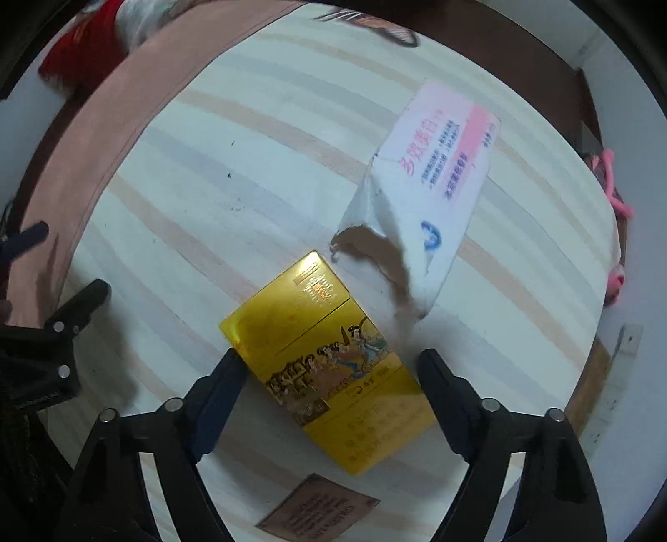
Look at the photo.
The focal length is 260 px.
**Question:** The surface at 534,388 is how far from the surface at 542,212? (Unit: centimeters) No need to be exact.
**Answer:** Close to 12 centimeters.

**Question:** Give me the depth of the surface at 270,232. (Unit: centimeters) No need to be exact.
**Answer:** I'd say 13 centimeters.

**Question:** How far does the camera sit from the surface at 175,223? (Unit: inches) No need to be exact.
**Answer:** I'd say 5 inches.

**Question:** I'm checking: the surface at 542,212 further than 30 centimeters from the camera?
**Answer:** no

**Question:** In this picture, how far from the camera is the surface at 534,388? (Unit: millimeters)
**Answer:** Looks like 123 millimeters.

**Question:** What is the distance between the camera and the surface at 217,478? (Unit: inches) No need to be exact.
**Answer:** About 5 inches from the camera.

